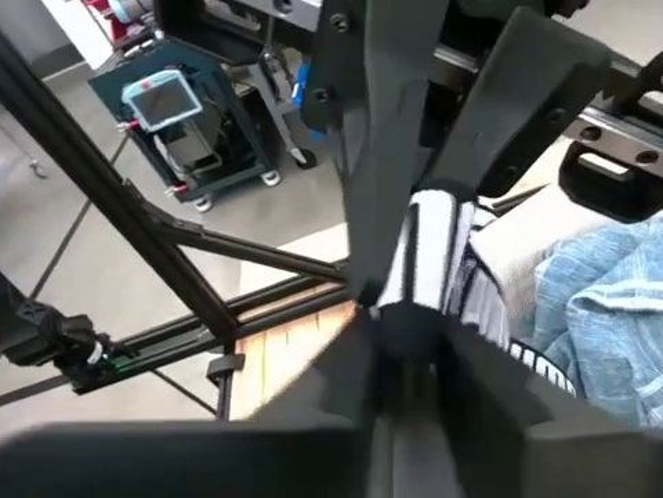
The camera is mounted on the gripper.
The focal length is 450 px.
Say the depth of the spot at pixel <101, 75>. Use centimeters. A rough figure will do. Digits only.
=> 217
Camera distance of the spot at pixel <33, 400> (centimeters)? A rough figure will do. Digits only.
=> 207
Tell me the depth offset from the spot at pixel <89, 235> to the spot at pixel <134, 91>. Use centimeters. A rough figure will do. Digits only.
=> -89
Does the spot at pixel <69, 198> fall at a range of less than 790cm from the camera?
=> Yep
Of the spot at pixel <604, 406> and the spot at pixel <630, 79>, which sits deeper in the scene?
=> spot at pixel <604, 406>
